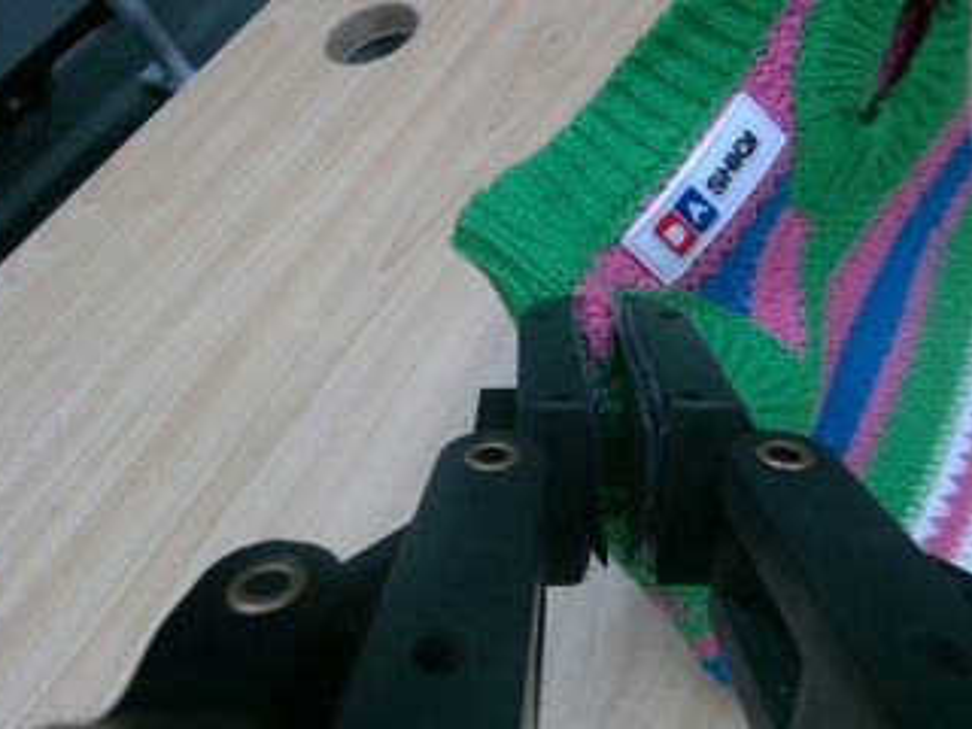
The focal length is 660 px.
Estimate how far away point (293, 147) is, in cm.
29.3
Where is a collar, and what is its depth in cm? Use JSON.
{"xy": [599, 159], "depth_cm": 11.6}
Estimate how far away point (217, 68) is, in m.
0.340
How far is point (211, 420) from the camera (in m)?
0.225
